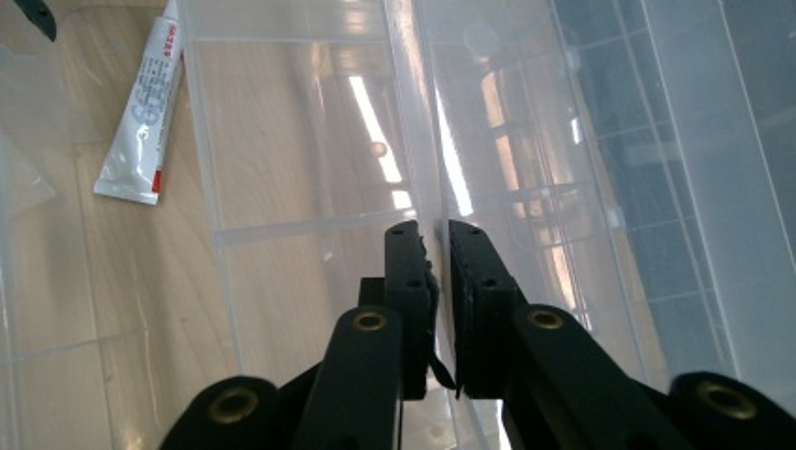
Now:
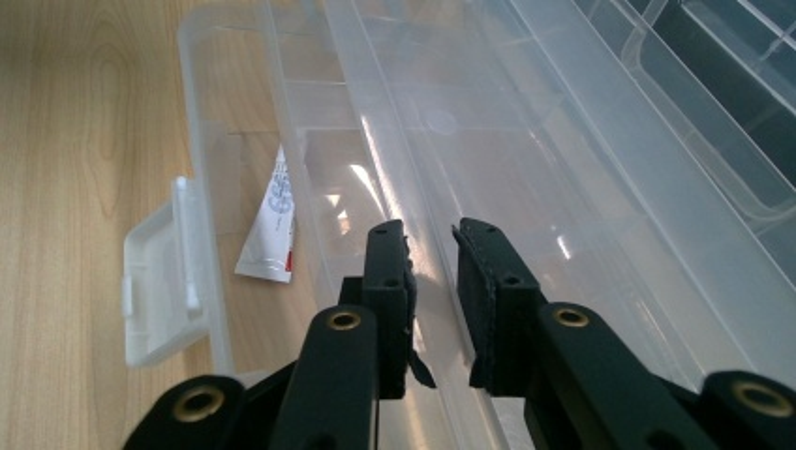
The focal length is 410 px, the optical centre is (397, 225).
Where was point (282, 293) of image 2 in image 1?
[149, 216]
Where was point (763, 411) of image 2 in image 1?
on the gripper
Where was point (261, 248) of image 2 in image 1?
[123, 165]
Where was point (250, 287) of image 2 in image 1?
[114, 207]
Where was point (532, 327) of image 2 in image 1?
on the gripper
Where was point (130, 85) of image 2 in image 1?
out of view
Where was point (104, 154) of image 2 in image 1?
out of view
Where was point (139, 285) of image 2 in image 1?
out of view
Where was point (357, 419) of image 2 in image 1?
on the gripper
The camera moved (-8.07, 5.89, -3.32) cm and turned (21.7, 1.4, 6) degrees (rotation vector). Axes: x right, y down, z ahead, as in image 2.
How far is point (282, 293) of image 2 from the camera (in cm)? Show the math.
In image 1: (149, 216)
Lens distortion: small
Corrected for the turn = (149, 216) rotated by (-21.7, -1.4, -6) degrees = (123, 409)
Parallax in x = 123 - 282 = -159 px
Pixels from centre = 123 - 397 = -274 px
Depth = (focal length * move right - pixels from centre * move ahead) / parallax = (410 * (-8.07) - (-274) * (-3.32)) / (-159) = (-3308.7 - 909.68) / (-159) = -4218.38 / (-159) = 26.5 cm
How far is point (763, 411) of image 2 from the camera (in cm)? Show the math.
In image 1: it moves with the camera, so can't triangulate
Depth by eye ~ 5.1 cm
